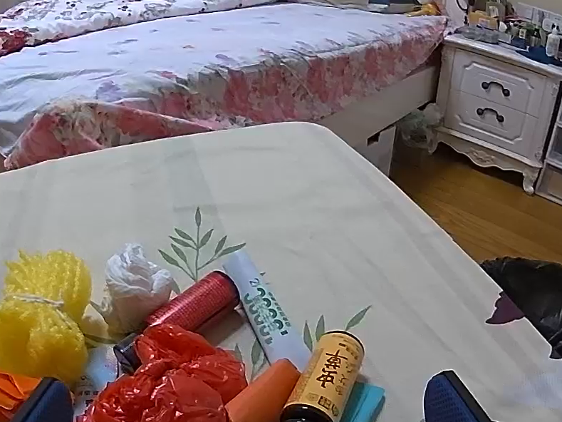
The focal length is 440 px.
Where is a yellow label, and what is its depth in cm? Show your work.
Pixel: (330, 374)
Opposite edges: (307, 364), (353, 384)
Span in the image = sqrt((353 - 307)^2 + (384 - 364)^2) = 50 px
Actual span ≈ 2.2 cm
Distance from the camera = focal length * actual span / span in the image = 440 * 2.2 / 50 = 19.4 cm
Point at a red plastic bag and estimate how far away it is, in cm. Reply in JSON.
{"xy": [163, 413], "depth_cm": 14.6}
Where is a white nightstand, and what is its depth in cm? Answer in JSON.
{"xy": [496, 101], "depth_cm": 150.1}
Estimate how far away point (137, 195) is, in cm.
34.9
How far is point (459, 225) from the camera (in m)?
1.411
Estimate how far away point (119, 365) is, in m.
0.214
